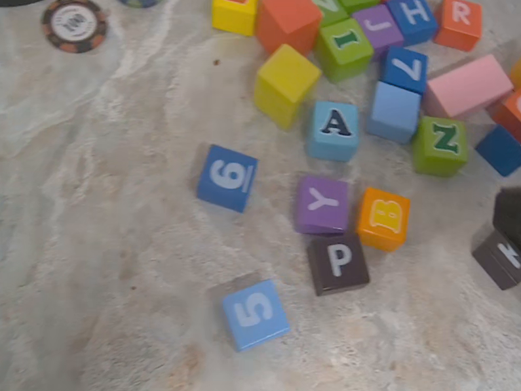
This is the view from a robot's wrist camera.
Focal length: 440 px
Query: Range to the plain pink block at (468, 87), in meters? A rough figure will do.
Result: 0.30 m.
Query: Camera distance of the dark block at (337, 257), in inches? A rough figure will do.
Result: 10 in.
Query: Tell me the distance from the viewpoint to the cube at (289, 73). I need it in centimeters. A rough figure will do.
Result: 26 cm.
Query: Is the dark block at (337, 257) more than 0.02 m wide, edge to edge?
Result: Yes.
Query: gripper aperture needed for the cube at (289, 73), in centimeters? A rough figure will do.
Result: 3 cm.
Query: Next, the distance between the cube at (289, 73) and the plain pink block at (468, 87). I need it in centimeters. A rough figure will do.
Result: 13 cm.
